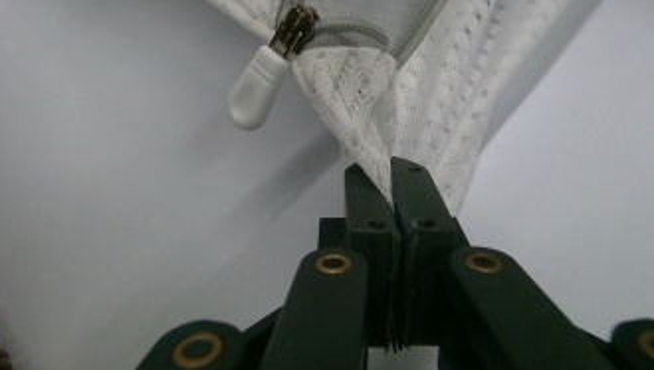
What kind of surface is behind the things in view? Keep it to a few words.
A plain, pale grey-white surface

Estimate the distance between the camera and the zipper slider @ (296, 28). (in centimetres) Leave out the unit.
9.8

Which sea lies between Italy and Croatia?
The Adriatic Sea lies between Italy and Croatia.

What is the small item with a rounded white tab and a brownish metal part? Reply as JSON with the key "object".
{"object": "zipper pull"}

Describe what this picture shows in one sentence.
A dark robotic gripper pinches the edge of a white, lacy fabric item with a zipper, against a plain pale background.

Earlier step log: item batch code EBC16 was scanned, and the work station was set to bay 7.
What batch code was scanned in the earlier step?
The batch code scanned was EBC16.

